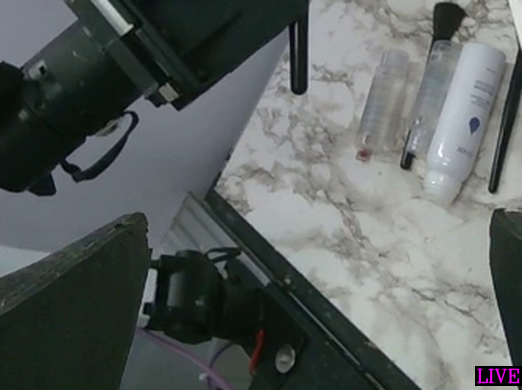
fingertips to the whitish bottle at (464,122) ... 43.3 cm.
